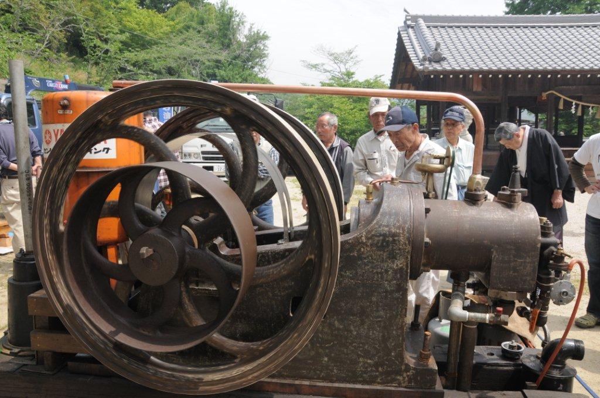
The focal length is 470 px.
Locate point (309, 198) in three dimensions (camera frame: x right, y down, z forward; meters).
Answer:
(0.03, 0.00, 1.43)

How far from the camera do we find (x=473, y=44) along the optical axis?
1428 cm

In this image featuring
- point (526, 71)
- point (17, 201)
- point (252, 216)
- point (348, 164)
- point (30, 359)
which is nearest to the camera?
point (30, 359)

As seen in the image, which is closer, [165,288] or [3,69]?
[165,288]

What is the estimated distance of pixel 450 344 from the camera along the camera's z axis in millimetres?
1816

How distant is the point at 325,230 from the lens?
1.39m

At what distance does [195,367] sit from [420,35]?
14.9 m

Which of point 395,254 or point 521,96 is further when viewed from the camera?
point 521,96

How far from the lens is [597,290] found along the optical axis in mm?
3643

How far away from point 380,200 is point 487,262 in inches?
16.4

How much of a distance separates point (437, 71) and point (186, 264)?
12.0 metres

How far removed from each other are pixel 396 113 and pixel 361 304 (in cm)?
191

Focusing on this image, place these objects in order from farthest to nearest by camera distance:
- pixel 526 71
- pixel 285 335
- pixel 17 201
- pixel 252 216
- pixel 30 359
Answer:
pixel 526 71 > pixel 17 201 > pixel 252 216 > pixel 30 359 > pixel 285 335

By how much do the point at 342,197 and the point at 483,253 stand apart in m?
0.78

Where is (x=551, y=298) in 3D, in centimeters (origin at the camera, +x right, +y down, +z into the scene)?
(89, 35, 168)

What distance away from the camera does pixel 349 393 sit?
1.60 metres

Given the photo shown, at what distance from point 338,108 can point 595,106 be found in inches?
350

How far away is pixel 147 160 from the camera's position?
2.22 metres

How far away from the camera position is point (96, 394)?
5.54 feet

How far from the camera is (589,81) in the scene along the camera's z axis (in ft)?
42.1

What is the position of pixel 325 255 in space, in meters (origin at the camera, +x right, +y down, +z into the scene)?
(0.08, 0.17, 1.40)

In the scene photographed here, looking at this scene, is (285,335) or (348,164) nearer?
(285,335)

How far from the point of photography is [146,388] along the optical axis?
1693mm
